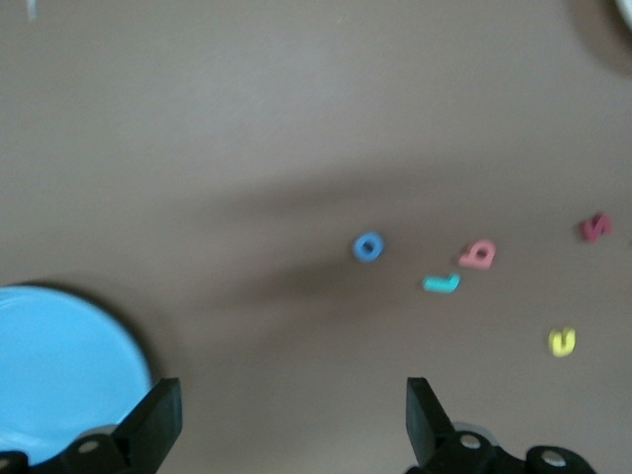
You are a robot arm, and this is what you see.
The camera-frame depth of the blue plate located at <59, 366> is 13.9 inches.
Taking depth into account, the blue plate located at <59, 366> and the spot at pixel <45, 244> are 4.6 inches apart.
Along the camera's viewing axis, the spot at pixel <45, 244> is 13.0 inches out.
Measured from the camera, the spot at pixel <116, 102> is 12.1 inches away.
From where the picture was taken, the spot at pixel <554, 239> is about 14.6 inches away.
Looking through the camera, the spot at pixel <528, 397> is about 16.3 inches away.
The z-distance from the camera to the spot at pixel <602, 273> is 15.1 inches.
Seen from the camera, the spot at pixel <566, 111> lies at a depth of 13.3 inches.
